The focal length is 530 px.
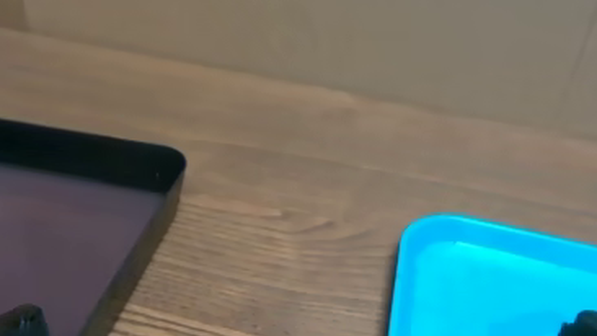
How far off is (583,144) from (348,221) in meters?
0.321

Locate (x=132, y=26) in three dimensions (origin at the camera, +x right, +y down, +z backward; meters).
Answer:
(-0.201, -0.172, -0.641)

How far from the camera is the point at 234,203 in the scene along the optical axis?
41.2 cm

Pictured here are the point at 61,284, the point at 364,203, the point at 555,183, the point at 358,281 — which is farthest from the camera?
the point at 555,183

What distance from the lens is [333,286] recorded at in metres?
0.347

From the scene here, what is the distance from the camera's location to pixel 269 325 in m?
0.314

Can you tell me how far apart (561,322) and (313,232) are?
0.568 ft

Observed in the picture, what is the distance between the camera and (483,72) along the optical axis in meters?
0.579

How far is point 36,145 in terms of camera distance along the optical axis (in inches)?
15.97

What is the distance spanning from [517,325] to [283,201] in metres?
0.189

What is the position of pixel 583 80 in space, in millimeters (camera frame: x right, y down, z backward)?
(308, -94, -561)

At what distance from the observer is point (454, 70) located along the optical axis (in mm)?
585

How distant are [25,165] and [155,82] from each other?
0.204 metres

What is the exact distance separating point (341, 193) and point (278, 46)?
246 millimetres

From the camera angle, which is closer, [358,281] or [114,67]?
[358,281]

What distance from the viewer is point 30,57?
606mm

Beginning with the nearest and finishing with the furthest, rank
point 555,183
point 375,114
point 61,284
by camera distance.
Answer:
point 61,284 → point 555,183 → point 375,114

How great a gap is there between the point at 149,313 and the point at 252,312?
0.060 metres

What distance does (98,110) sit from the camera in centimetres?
51.6

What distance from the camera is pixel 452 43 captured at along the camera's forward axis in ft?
1.874

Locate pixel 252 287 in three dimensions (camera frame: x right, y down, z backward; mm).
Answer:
(-29, 75, -338)

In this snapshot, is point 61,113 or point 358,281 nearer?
point 358,281

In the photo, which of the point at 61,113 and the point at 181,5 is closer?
the point at 61,113
